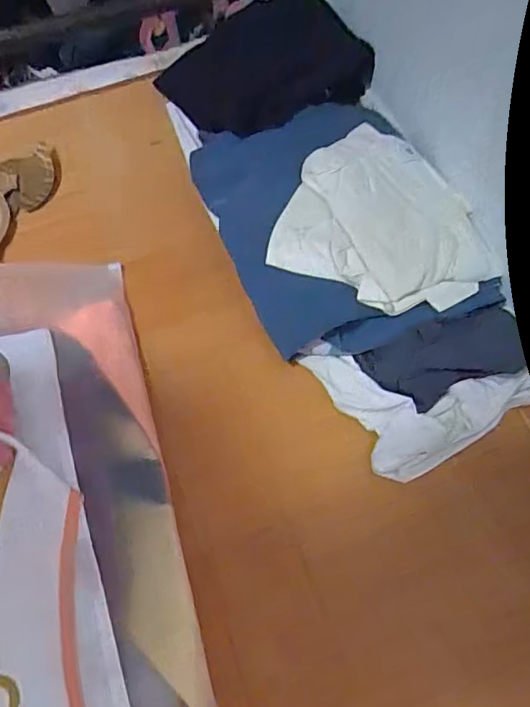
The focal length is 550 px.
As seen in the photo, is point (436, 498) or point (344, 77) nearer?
point (436, 498)

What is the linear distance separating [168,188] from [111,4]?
2.744 ft

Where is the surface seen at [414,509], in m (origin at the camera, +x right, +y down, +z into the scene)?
(0.131, 0.137, 0.487)

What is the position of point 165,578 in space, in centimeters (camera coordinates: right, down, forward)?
(-7.5, 17.1, 42.0)

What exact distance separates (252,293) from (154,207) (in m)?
0.182

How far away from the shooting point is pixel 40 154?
0.646 meters

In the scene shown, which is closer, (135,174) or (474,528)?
(474,528)

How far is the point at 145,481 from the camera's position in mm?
460

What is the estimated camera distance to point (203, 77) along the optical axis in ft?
2.282

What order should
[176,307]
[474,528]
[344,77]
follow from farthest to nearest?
[344,77] > [176,307] > [474,528]

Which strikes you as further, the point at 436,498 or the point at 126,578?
the point at 436,498

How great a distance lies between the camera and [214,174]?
1.977 ft

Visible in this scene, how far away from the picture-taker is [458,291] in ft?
1.725

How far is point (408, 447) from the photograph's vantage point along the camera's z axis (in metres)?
0.490

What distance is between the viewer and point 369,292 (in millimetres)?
500

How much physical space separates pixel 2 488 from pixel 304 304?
0.957 feet

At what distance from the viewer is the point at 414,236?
53.2 centimetres

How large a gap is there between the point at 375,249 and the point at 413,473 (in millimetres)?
207

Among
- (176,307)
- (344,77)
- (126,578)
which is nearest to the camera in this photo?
(126,578)

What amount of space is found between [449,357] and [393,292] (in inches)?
3.05

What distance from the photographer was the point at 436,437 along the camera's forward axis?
489mm

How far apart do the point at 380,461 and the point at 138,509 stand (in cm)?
21.2

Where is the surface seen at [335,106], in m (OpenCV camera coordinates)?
(0.081, -0.284, 0.639)
